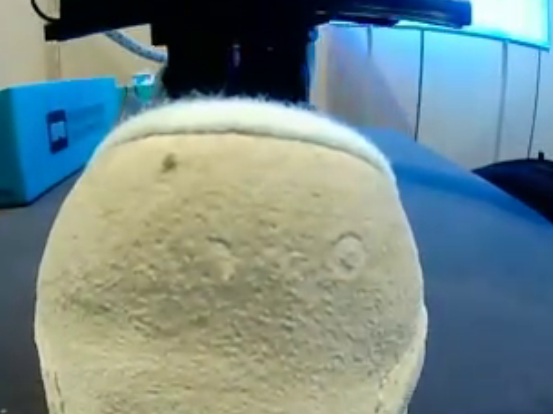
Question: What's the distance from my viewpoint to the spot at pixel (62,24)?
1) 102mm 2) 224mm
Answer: 1

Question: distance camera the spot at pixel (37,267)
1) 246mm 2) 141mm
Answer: 1

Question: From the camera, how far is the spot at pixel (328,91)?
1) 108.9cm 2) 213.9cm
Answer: 2

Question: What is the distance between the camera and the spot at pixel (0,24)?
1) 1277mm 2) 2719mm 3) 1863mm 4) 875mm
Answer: 3

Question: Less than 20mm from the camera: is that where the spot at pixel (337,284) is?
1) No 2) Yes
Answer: 1

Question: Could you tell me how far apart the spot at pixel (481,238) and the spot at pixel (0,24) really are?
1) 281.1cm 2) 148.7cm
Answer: 1

